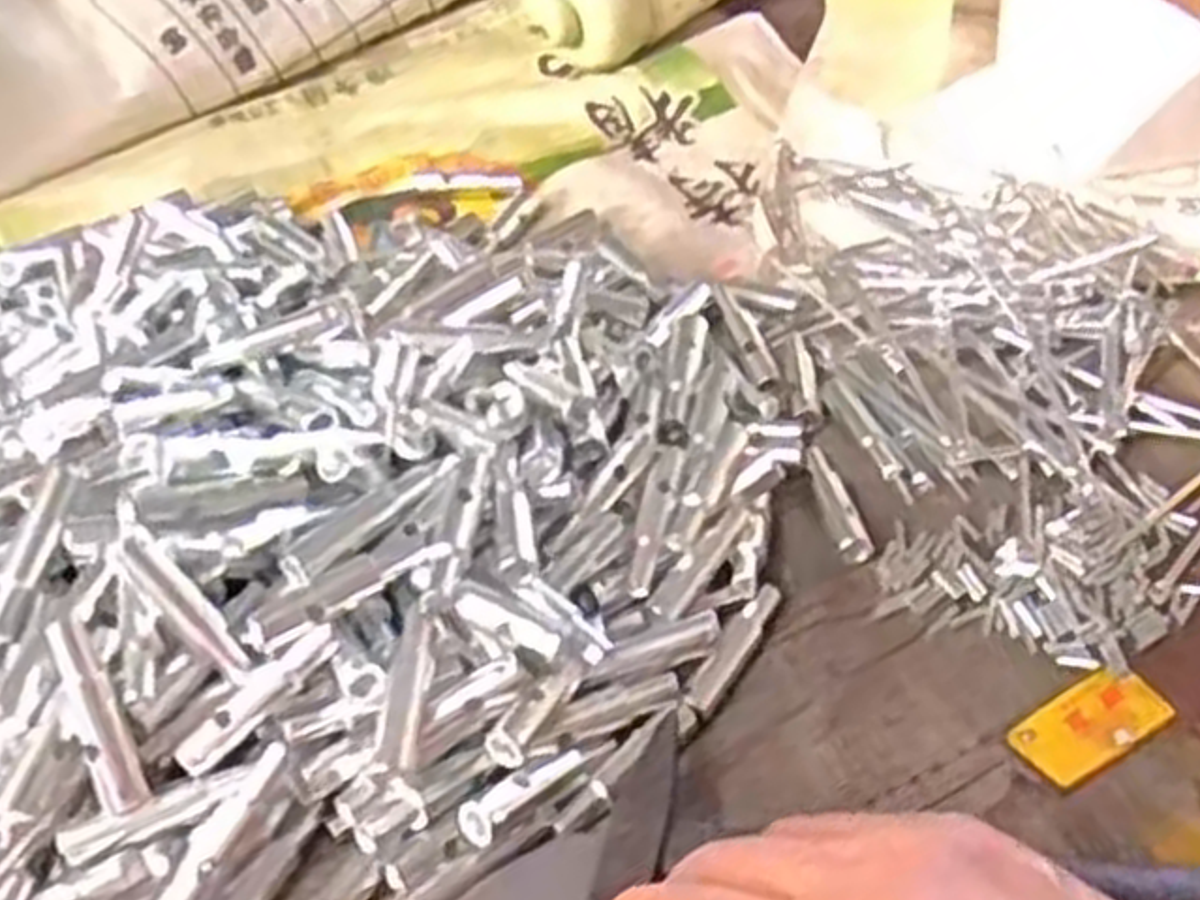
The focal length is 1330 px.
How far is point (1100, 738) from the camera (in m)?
0.384
